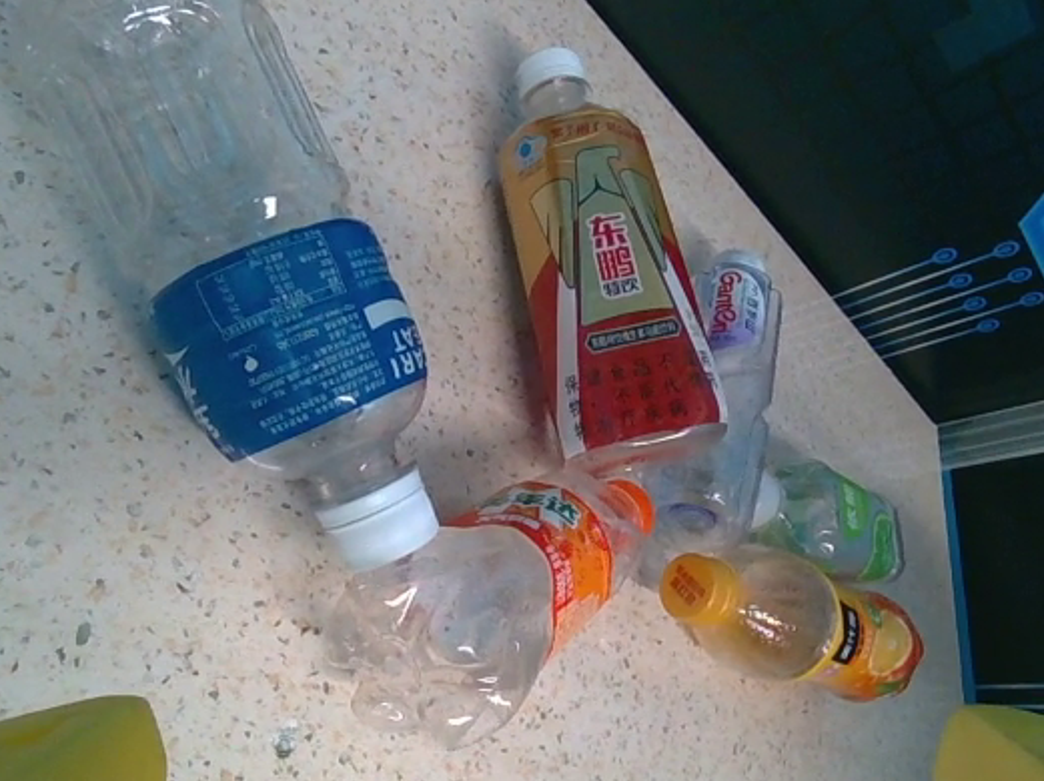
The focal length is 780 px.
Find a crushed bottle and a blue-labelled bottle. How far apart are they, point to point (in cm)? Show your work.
Crushed bottle: at (495, 607), depth ≈ 21.7 cm
Blue-labelled bottle: at (285, 337), depth ≈ 18.6 cm
Difference in the image plane ≈ 8.6 cm
Depth difference = 21.7 - 18.6 = 3.1 cm
Straight-line distance = √(difference in the image plane² + depth difference²) = √(8.6² + 3.1²) = 9.1 cm
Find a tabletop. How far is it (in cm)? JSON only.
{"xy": [15, 537], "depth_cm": 18.5}
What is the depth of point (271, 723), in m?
0.22
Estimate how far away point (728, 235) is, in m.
0.52
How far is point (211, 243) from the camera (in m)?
0.18
